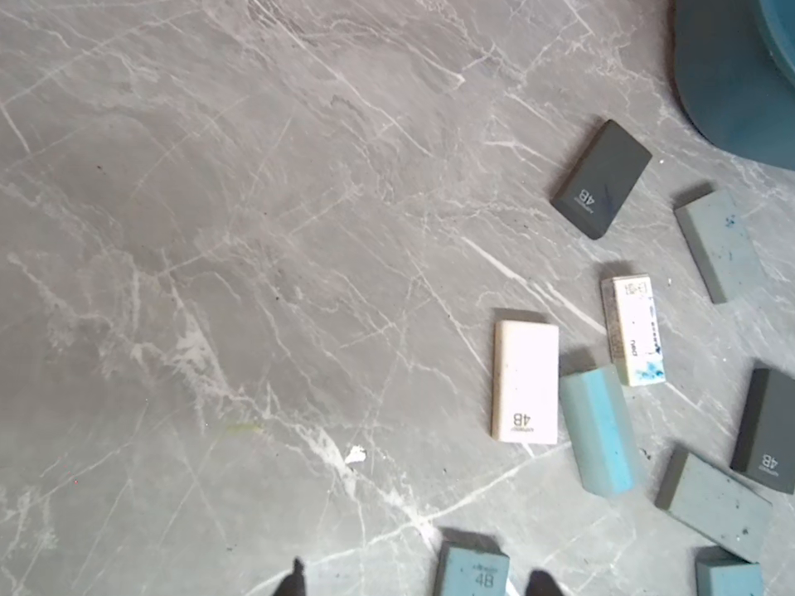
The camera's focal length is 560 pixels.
Q1. In the photo, compared with the small printed box seen at x=628, y=291, is the light blue eraser seen at x=589, y=391 down or up?
A1. Down.

Q2. In the robot's view, is the light blue eraser seen at x=589, y=391 narrower than 0.5 inches?
A2. No.

